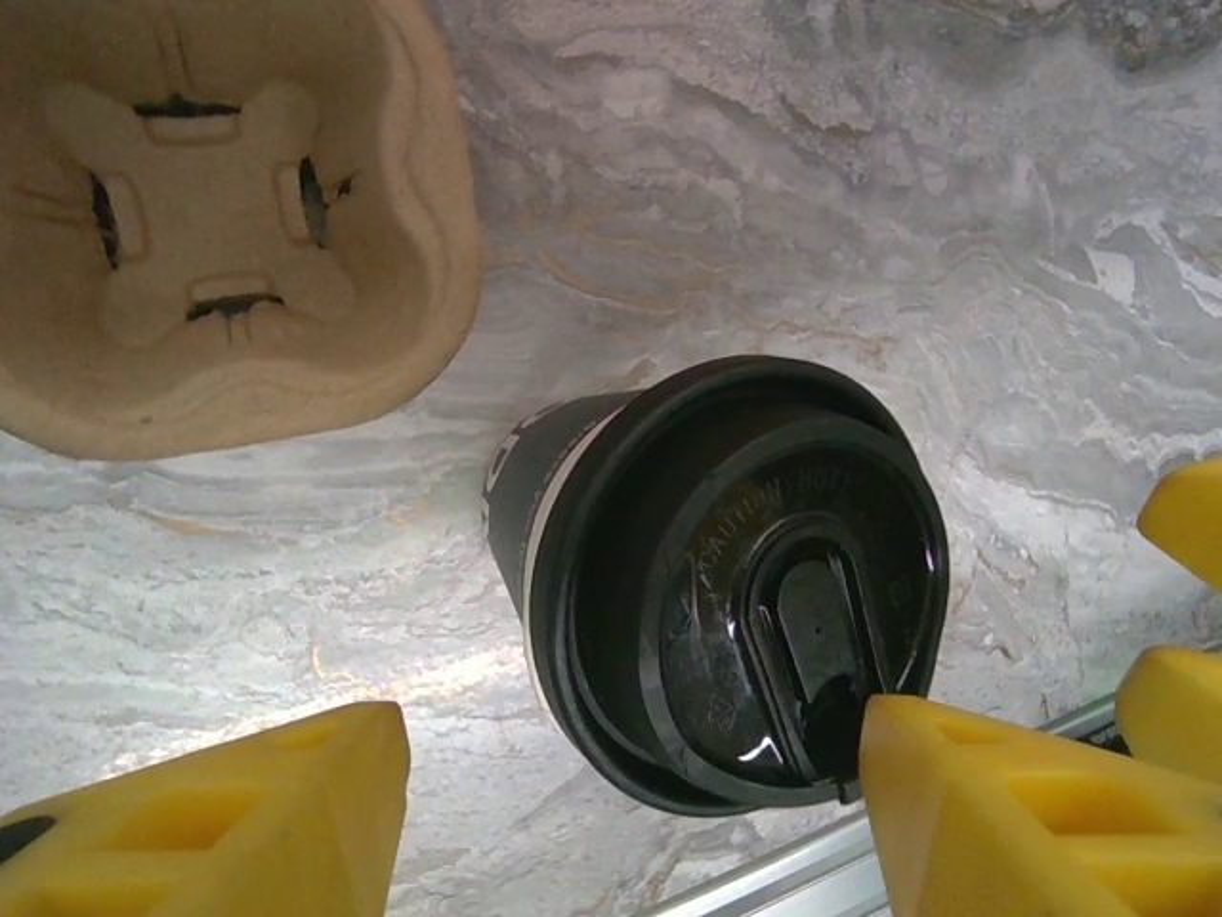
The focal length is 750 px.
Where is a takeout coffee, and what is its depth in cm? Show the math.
Location: (736, 574)
Edge pixels: (673, 377), (791, 806)
Size in the image = √((791 − 673)² + (806 − 377)²) = 445 px
Real size ≈ 8.0 cm
Distance from the camera = focal length × real size / size in the image = 750 × 8.0 / 445 = 13.5 cm
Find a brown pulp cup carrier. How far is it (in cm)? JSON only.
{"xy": [210, 211], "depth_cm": 17.9}
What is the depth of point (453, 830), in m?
0.248
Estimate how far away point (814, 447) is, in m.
0.129
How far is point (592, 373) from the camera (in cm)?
24.6
